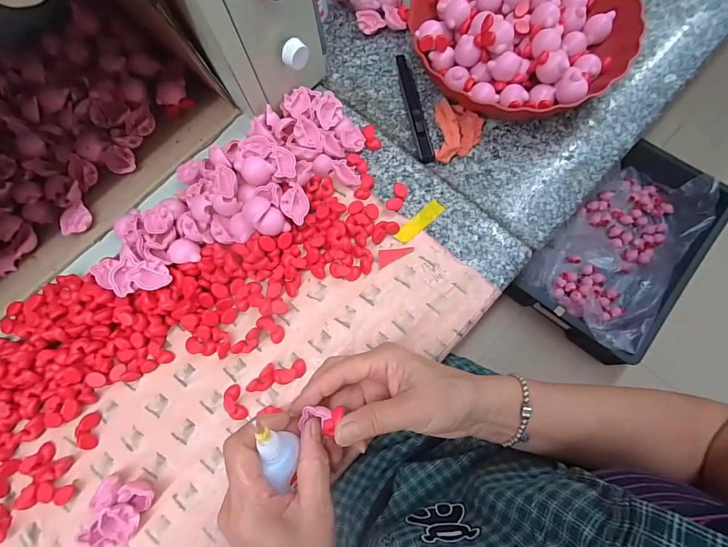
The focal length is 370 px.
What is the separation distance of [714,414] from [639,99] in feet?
1.141

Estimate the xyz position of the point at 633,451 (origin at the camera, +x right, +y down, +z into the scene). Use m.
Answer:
(0.209, 0.138, 0.284)

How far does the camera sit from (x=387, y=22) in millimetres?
466

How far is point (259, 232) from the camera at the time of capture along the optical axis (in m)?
0.359

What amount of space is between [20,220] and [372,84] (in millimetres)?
420

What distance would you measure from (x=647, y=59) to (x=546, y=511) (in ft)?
1.682

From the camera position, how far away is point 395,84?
45.2 centimetres

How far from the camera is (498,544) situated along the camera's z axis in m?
0.233

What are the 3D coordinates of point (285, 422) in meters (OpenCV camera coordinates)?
(-0.058, 0.111, 0.272)

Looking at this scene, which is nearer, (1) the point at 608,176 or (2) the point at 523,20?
(2) the point at 523,20

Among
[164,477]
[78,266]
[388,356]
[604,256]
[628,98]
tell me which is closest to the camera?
[388,356]

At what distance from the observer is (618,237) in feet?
3.665

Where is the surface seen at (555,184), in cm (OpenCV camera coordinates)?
(21.0, -9.8, 40.1)

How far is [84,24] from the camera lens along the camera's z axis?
0.427 m

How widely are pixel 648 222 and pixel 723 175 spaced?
11.38 inches

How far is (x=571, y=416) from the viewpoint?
30.4cm

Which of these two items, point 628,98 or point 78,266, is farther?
point 628,98

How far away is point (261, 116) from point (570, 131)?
348 millimetres

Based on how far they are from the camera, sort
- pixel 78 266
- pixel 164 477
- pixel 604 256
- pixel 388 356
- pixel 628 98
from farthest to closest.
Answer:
pixel 604 256 > pixel 628 98 > pixel 78 266 > pixel 164 477 > pixel 388 356

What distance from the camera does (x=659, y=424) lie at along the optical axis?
0.919 feet

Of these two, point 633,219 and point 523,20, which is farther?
point 633,219

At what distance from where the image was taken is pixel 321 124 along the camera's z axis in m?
0.407

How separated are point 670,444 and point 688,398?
0.043m
